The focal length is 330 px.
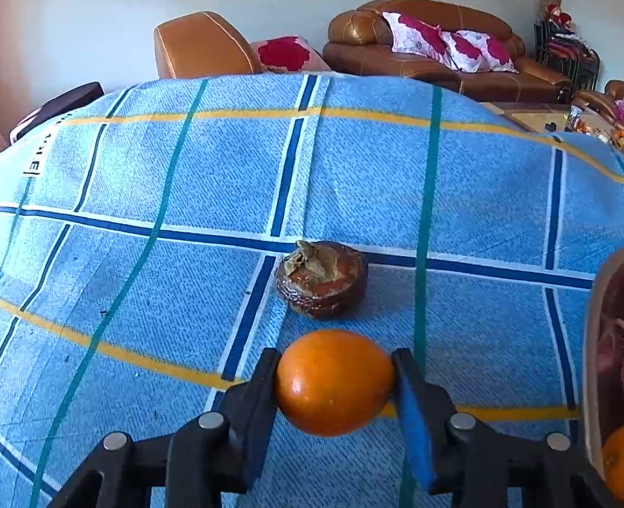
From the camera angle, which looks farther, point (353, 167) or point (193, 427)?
point (353, 167)

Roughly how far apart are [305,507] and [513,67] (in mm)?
3109

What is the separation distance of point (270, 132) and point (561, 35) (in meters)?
3.915

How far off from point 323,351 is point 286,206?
0.102 metres

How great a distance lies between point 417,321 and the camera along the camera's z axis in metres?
0.146

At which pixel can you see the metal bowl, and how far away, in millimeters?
[594, 333], 90 millimeters

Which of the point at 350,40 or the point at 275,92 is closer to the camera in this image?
the point at 275,92

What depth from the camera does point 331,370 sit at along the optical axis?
9.2cm

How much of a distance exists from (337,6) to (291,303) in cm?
261.0

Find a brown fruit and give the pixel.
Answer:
[322,287]

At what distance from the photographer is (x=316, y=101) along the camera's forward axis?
18.4 cm

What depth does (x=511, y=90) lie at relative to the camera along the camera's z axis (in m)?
1.859

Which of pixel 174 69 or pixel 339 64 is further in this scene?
pixel 339 64

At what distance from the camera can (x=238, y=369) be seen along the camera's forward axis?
132mm

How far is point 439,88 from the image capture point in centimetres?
18.2

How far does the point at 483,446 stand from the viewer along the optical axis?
0.058 m

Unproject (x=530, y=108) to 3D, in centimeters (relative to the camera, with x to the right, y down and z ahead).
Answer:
(109.6, -76.6, 130.2)

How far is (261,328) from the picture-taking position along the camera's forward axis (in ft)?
0.478

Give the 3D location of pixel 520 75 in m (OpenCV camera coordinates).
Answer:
(1.665, -1.495, 2.019)

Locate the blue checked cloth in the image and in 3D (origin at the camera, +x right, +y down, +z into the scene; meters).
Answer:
(201, 203), at (-0.067, -0.031, 0.191)
